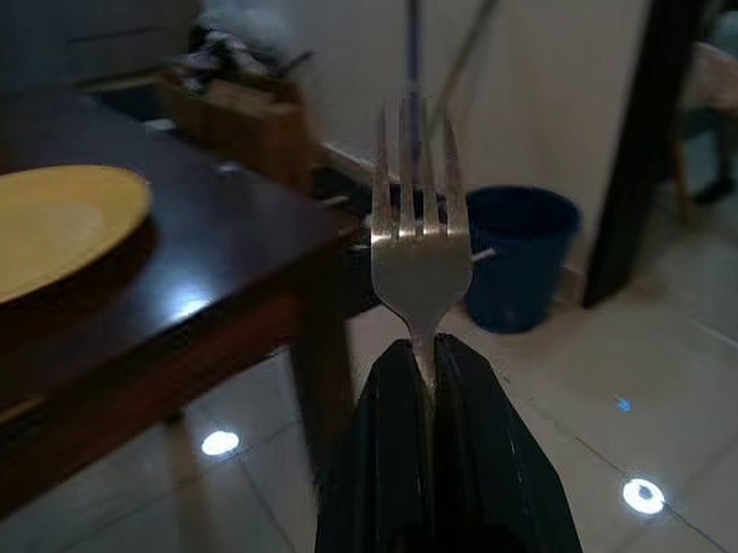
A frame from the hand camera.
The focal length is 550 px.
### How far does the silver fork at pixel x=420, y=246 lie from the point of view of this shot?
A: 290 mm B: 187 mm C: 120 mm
C

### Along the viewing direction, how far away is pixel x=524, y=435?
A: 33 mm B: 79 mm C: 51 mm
B

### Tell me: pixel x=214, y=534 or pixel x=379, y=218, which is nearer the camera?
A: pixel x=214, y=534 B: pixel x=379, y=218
B

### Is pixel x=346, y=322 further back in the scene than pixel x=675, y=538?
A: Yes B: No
B

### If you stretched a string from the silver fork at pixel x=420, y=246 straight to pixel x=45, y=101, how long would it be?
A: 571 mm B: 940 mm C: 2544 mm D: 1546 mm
B

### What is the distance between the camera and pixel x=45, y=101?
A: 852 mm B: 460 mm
A

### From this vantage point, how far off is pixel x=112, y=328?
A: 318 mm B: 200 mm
A

